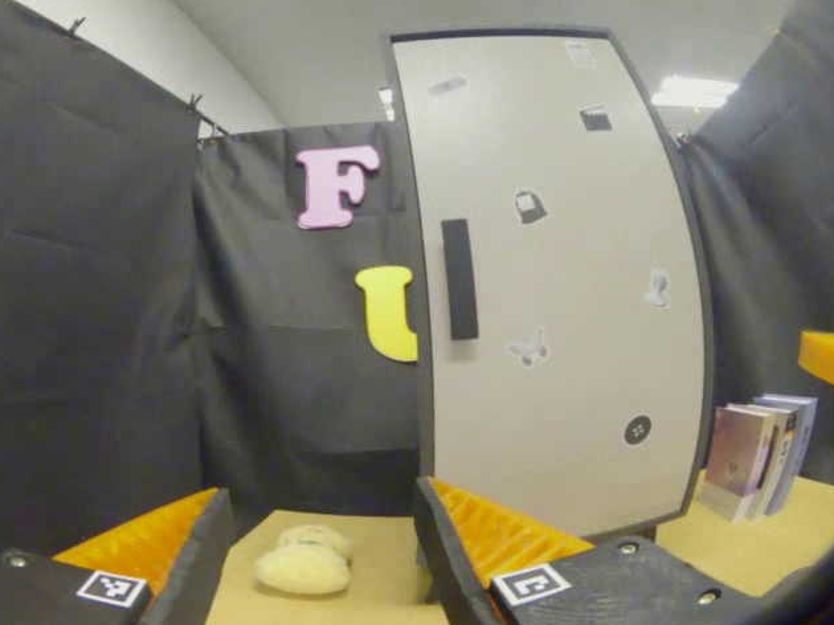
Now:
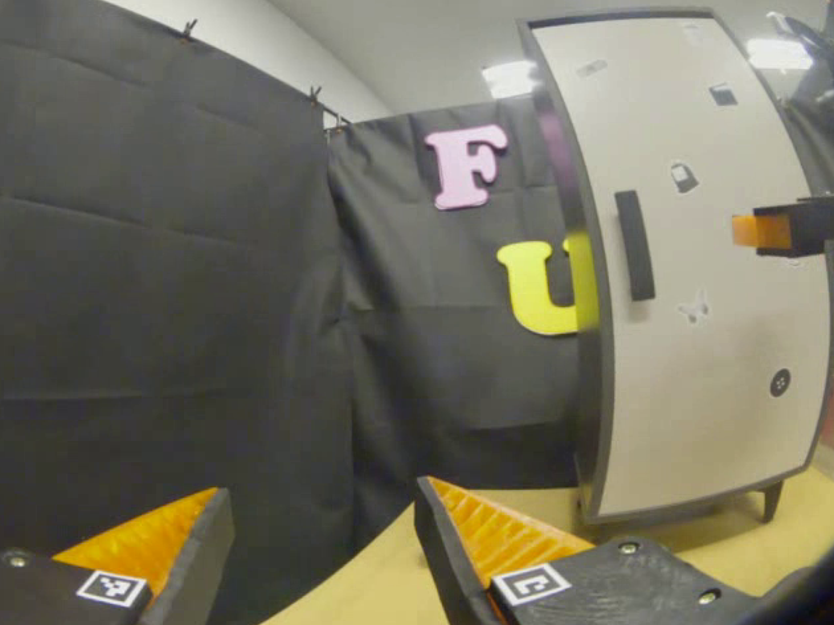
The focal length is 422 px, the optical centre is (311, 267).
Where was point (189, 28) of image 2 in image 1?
[76, 26]
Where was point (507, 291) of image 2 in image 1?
[363, 315]
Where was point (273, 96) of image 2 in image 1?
[149, 101]
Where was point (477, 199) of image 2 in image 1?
[341, 220]
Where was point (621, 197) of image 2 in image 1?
[448, 226]
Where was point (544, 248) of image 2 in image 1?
[405, 273]
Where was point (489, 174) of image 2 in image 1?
[356, 195]
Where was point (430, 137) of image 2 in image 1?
[302, 154]
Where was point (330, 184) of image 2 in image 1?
[193, 196]
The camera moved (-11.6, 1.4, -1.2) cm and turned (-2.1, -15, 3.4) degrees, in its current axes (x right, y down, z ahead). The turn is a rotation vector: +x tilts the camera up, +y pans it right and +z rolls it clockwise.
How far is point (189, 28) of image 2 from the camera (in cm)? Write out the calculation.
In image 1: (76, 26)
Lens distortion: too large to triangulate
Depth by eye ≈ 108.8 cm
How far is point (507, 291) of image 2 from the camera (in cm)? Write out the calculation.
In image 1: (363, 315)
Lens distortion: too large to triangulate
Depth by eye ≈ 117.9 cm
